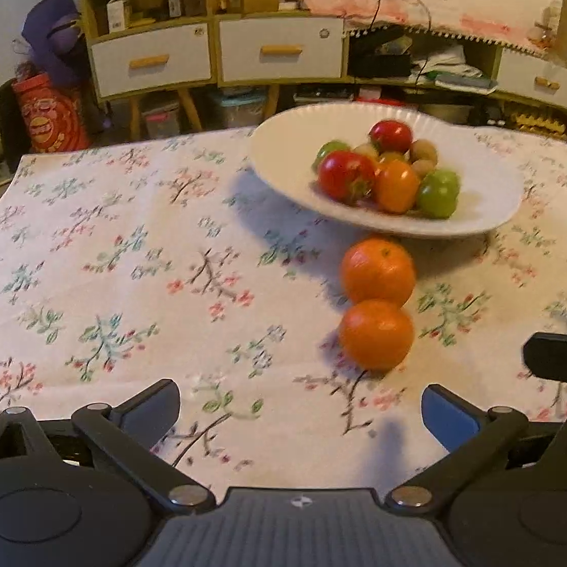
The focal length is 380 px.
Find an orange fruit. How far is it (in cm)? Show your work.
Location: (376, 334)
Edge pixels: (342, 318), (408, 351)
Apparent size = sqrt((408 - 342)**2 + (351 - 318)**2) = 74 px
Real size ~ 3.6 cm
Depth = focal length * real size / apparent size = 380 * 3.6 / 74 = 18.5 cm
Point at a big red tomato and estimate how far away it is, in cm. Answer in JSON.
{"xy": [392, 135], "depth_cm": 29.1}
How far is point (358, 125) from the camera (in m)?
0.329
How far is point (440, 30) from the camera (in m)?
0.904
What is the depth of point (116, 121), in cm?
109.5
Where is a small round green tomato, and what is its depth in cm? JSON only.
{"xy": [438, 194], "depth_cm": 23.1}
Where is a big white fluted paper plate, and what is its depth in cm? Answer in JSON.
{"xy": [285, 144], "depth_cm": 29.1}
